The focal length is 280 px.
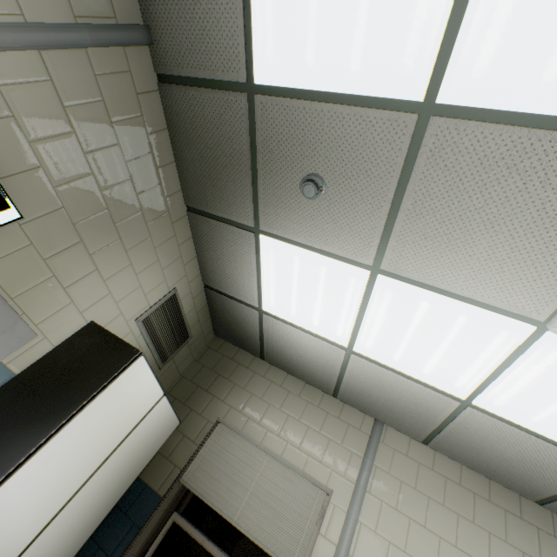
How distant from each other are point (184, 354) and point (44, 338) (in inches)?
67.1

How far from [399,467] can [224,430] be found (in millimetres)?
1828

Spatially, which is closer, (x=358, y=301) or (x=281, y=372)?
(x=358, y=301)

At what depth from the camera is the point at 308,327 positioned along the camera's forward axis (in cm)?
277

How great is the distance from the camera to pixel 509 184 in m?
1.33

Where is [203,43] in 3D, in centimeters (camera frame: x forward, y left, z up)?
(166, 45, 140)

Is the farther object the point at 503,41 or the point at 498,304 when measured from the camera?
the point at 498,304

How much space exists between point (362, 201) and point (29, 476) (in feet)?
7.99

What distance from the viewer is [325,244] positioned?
2.07 meters

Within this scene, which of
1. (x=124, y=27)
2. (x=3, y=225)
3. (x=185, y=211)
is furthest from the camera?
(x=185, y=211)

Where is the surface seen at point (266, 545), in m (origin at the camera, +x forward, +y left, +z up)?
(2.33, 0.10, -2.23)

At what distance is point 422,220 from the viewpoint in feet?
5.32

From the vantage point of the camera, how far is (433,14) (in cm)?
113

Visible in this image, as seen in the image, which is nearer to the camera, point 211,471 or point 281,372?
point 211,471

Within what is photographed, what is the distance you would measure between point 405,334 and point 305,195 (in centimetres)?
134

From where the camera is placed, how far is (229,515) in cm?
247

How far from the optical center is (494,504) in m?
2.60

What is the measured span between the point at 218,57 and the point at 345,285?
1.72 m

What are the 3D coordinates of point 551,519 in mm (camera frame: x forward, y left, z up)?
(2525, -2474, -2182)

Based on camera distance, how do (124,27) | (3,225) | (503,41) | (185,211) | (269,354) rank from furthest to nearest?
(269,354)
(185,211)
(124,27)
(3,225)
(503,41)

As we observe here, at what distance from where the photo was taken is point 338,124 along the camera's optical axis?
1.55m

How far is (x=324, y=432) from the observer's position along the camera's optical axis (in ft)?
9.99

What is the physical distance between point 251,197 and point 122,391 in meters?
1.65
